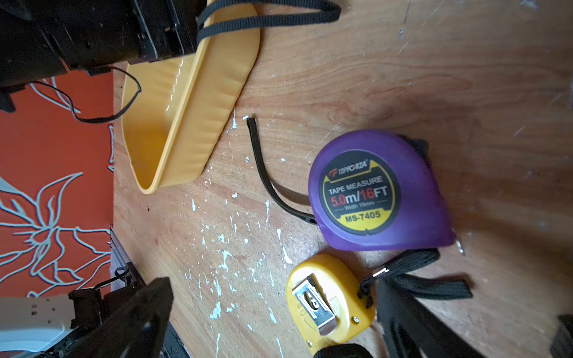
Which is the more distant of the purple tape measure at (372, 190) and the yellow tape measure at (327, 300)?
the yellow tape measure
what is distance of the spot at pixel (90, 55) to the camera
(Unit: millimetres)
145 mm
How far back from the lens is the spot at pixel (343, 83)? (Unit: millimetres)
156 mm
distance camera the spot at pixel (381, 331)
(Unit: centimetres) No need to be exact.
15 cm
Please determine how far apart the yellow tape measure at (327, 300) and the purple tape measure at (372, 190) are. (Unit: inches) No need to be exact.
3 in
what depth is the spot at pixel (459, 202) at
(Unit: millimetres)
120 mm
